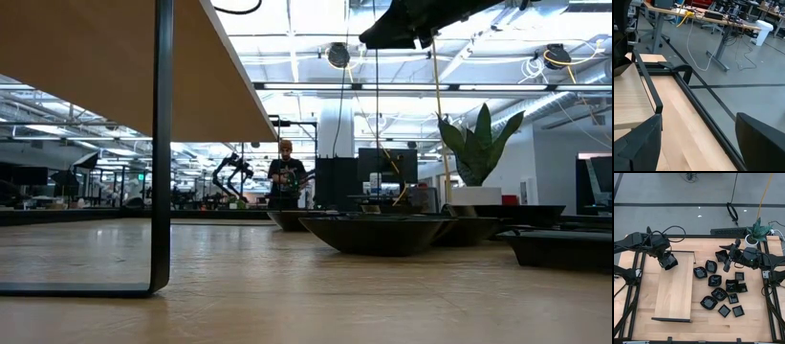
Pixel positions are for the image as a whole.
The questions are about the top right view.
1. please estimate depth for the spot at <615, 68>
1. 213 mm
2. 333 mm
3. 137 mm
2. 333 mm
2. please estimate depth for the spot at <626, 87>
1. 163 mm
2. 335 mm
2. 335 mm
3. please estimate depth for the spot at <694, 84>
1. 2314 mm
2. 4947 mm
1. 2314 mm
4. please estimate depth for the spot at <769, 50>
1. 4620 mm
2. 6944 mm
1. 4620 mm
